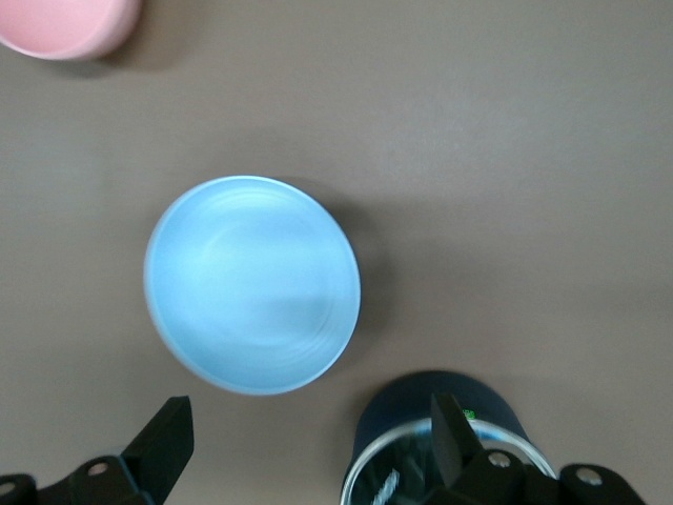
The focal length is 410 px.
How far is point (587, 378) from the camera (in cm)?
36.1
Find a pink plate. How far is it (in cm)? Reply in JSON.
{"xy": [43, 28], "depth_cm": 35.2}
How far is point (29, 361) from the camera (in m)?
0.43
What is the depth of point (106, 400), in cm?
43.0
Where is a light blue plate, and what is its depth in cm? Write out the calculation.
Pixel: (253, 279)
Edge pixels: (172, 205), (331, 364)
Apparent size = sqrt((331 - 172)**2 + (364 - 205)**2) = 225 px
Real size ~ 20.2 cm
Distance from the camera = focal length * real size / apparent size = 410 * 20.2 / 225 = 36.8 cm
